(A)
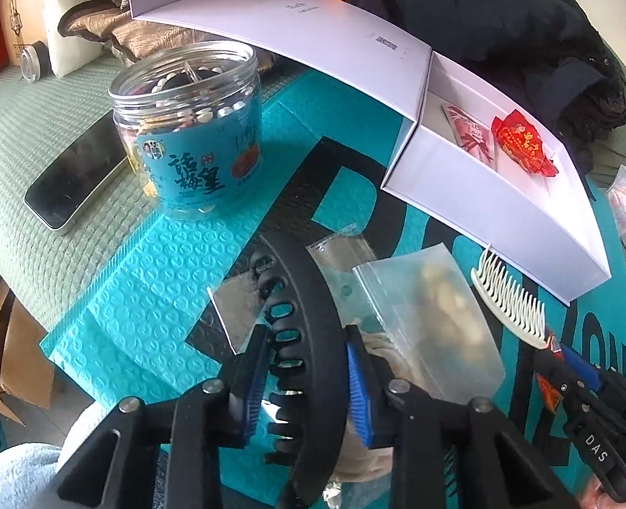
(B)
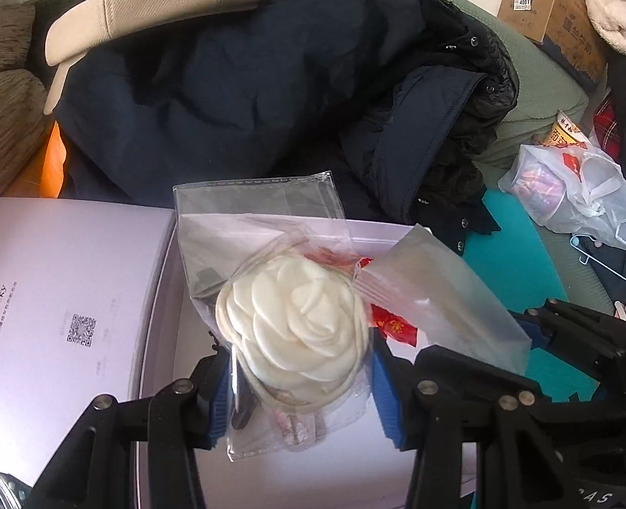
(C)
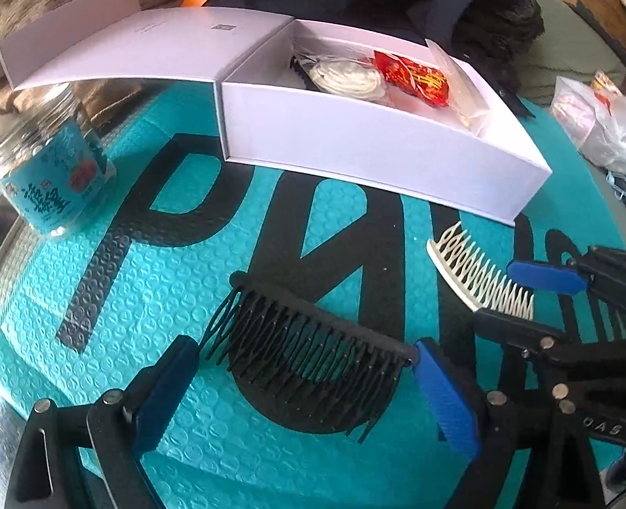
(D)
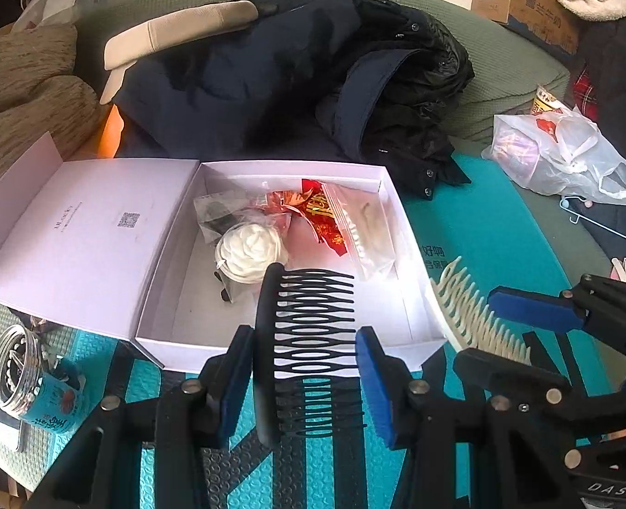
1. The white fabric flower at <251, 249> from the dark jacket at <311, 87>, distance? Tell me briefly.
About 20.3 cm.
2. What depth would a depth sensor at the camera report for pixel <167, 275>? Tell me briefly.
Estimated at 22.5 cm.
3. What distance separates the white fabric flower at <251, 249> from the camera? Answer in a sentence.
The camera is 25.5 cm from the white fabric flower at <251, 249>.
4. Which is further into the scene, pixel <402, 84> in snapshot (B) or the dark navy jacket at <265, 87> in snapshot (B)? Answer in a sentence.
The farther one is pixel <402, 84> in snapshot (B).
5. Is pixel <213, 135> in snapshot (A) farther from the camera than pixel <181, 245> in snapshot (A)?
No
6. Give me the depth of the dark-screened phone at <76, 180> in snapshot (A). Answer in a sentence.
The depth is 14.5 cm.
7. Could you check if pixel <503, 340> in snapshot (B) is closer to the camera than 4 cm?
No
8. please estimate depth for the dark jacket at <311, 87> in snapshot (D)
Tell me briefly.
Roughly 29.3 cm from the viewpoint.
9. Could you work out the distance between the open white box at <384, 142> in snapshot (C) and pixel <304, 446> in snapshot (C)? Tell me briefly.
Just about 16.1 cm.
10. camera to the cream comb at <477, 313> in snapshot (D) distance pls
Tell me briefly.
12.4 cm.
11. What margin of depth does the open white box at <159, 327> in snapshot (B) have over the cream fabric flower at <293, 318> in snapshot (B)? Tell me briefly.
About 6.6 cm.
